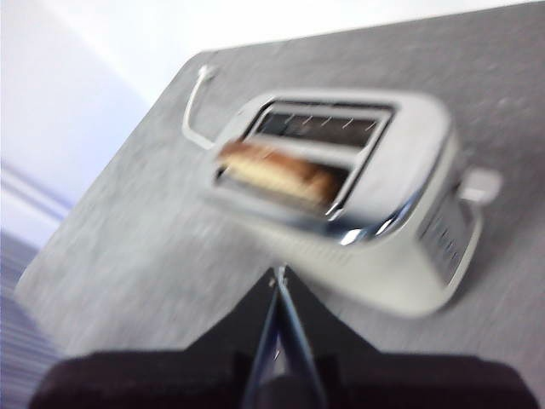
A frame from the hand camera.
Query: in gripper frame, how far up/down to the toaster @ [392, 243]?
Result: Move 0.055 meters down.
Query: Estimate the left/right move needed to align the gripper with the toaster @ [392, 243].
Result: 0.081 meters right or so.
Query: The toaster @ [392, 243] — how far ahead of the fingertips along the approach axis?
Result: 0.143 meters from the fingertips.
